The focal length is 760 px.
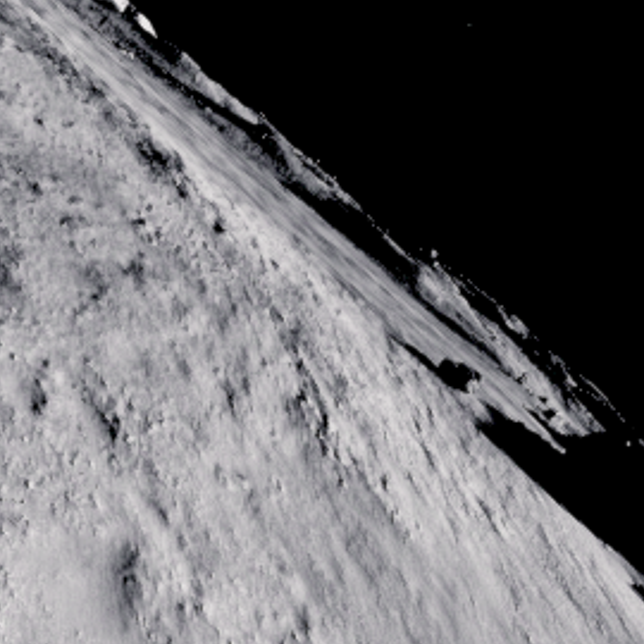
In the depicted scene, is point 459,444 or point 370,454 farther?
point 459,444

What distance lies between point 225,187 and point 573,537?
23166mm

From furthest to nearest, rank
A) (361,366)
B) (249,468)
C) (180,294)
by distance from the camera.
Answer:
(361,366)
(180,294)
(249,468)

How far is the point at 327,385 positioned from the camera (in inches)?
783

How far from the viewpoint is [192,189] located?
25.4 meters

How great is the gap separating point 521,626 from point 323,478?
7.60 meters

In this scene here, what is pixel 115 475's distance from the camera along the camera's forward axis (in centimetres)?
938

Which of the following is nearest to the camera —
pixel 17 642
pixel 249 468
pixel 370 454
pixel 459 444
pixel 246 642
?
pixel 17 642

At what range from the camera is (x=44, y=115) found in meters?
17.5

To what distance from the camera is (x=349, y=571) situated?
12.9m

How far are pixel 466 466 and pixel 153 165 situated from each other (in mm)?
14520

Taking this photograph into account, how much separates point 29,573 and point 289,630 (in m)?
3.97

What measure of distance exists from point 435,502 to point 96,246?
11.0 metres

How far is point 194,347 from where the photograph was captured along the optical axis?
14.2 metres

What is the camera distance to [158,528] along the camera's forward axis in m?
9.33

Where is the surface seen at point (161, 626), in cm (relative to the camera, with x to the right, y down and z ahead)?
(-160, 311, 811)

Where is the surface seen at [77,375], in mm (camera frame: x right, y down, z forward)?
(-3090, 687, 10306)

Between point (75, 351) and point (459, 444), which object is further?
point (459, 444)

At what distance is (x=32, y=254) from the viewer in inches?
466

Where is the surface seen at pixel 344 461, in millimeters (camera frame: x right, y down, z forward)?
(575, 3006, 16577)

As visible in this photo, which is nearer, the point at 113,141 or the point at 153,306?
the point at 153,306

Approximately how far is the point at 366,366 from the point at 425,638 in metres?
12.9

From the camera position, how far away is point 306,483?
46.4 feet
